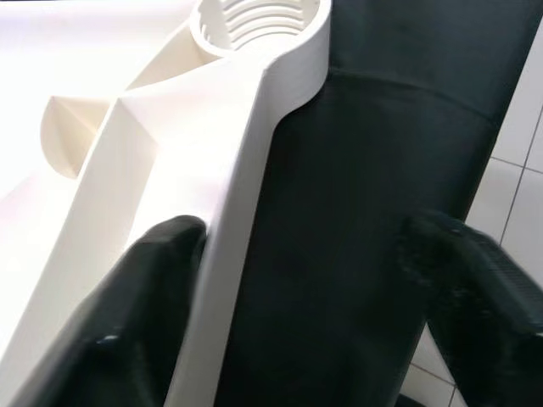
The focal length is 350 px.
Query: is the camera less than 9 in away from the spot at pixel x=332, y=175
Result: yes
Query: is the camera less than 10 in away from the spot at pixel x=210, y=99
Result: yes
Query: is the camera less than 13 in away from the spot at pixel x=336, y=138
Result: yes
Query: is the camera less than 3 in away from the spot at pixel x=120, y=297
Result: yes
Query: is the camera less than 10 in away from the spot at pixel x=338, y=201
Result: yes
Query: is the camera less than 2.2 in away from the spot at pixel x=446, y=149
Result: no
